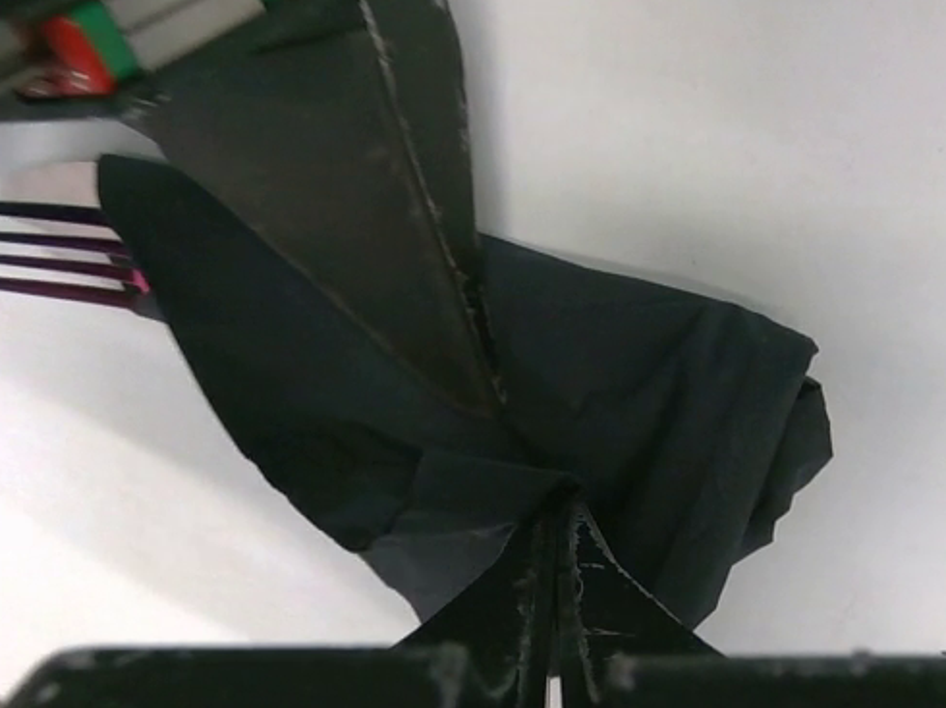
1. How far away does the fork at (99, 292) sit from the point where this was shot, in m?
The fork at (99, 292) sits about 0.203 m away.
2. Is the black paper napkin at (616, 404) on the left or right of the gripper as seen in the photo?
Right.
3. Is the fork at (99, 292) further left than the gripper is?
Yes
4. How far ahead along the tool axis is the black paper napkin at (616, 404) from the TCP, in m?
Roughly 0.013 m ahead of the tips.
